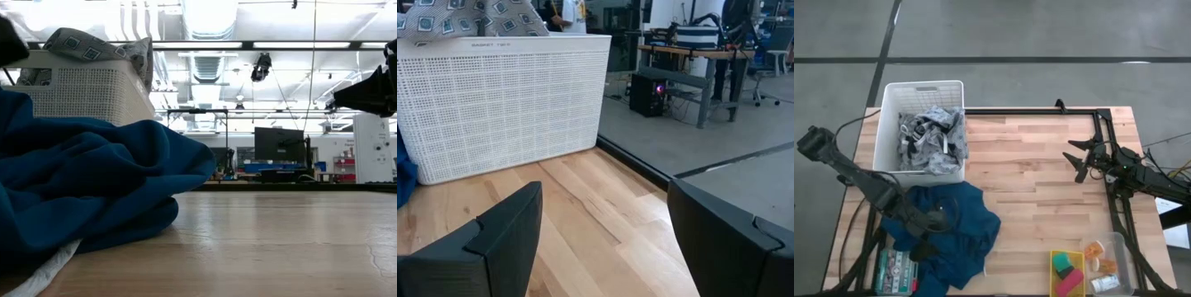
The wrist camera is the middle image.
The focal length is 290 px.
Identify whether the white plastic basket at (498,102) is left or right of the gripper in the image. left
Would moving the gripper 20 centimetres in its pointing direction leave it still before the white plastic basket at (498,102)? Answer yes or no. yes
